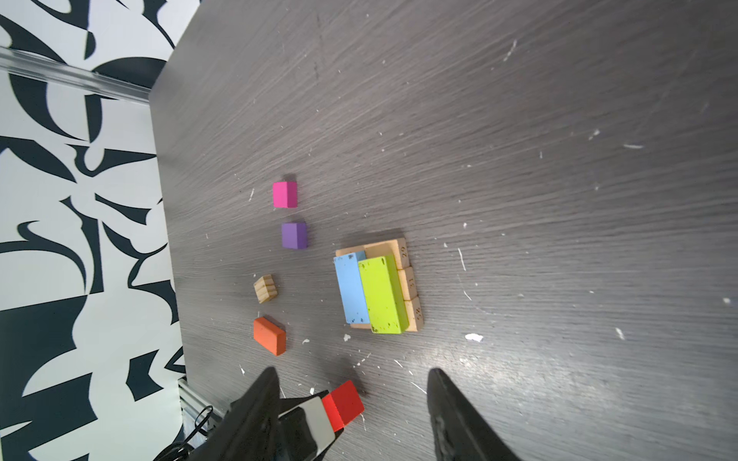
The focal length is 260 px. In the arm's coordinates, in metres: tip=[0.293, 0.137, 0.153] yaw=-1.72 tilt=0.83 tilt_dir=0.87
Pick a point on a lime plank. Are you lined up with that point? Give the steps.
Lime plank: pixel (381, 293)
Spot straight below the gripper: (475, 292)
Offset right in the picture ≈ -0.065 m
Offset up in the picture ≈ -0.007 m
Picture right, in the arm's axes = (cos(yaw), sin(yaw)) = (cos(-1.72), sin(-1.72)) = (-0.149, -0.989)
Picture up, in the arm's axes = (-sin(yaw), cos(yaw)) = (0.989, -0.149)
Move = offset right × picture right + offset up × picture up = -0.065 × (-0.149, -0.989) + (-0.007) × (0.989, -0.149) = (0.003, 0.065) m
Goal = tip + move = (0.293, 0.137) + (0.003, 0.065) = (0.296, 0.202) m
Length of the move = √(0.003² + 0.065²) = 0.065 m
Lined up (within 0.02 m)? 0.065 ≥ 0.02, so no
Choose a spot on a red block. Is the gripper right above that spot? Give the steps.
Red block: pixel (345, 400)
Spot straight below the gripper: (475, 292)
Offset right in the picture ≈ -0.109 m
Offset up in the picture ≈ -0.116 m
Picture right, in the arm's axes = (cos(yaw), sin(yaw)) = (cos(-1.72), sin(-1.72)) = (-0.149, -0.989)
Picture up, in the arm's axes = (-sin(yaw), cos(yaw)) = (0.989, -0.149)
Move = offset right × picture right + offset up × picture up = -0.109 × (-0.149, -0.989) + (-0.116) × (0.989, -0.149) = (-0.098, 0.125) m
Goal = tip + move = (0.293, 0.137) + (-0.098, 0.125) = (0.195, 0.262) m
Length of the move = √((-0.098)² + 0.125²) = 0.159 m
Lined up (within 0.02 m)? 0.159 ≥ 0.02, so no
